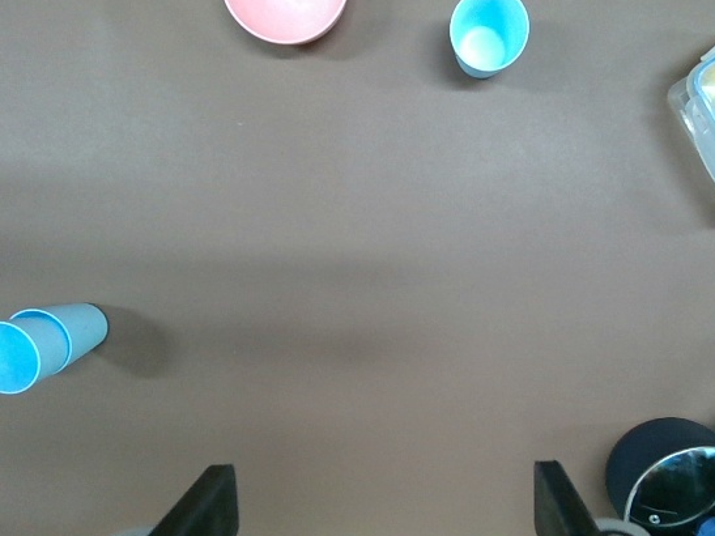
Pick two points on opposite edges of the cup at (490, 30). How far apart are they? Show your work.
Actual span: about 8.1 cm
Edges: (452, 43), (527, 18)
Apparent span = sqrt((527 - 452)^2 + (43 - 18)^2) = 79 px
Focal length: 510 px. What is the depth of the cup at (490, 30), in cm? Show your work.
Distance from the camera = focal length * actual span / apparent span = 510 * 8.1 / 79 = 52.3 cm
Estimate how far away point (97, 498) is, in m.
0.666
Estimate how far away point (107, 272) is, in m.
0.614
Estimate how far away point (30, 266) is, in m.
0.615
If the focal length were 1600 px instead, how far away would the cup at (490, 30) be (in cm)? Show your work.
Distance from the camera = focal length * actual span / apparent span = 1600 * 8.1 / 79 = 164.1 cm
